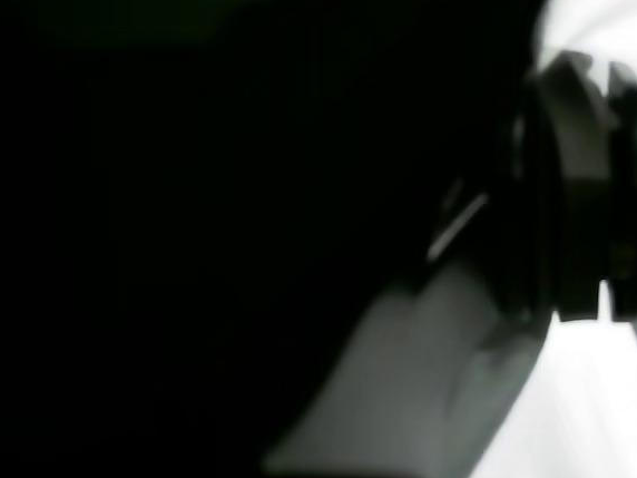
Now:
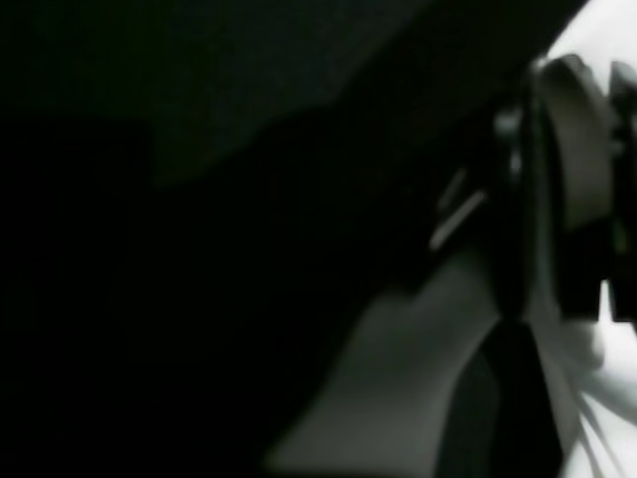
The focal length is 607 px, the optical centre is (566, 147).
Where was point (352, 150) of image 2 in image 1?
[395, 53]
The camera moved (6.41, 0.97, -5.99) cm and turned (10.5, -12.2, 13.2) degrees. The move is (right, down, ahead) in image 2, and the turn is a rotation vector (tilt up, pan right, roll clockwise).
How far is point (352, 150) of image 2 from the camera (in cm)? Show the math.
In image 1: (395, 53)
Lens distortion: small
Corrected for the turn = (395, 53) rotated by (-10.5, 12.2, -13.2) degrees = (525, 191)
Parallax in x = 525 − 352 = 173 px
Pixels from centre = 525 − 566 = -41 px
Depth = (focal length × move right − pixels from centre × move ahead) ÷ parallax = (607 × 6.41 − (-41) × (-5.99)) ÷ 173 = (3890.87 − 245.59) ÷ 173 = 3645.28 ÷ 173 = 21.1 cm
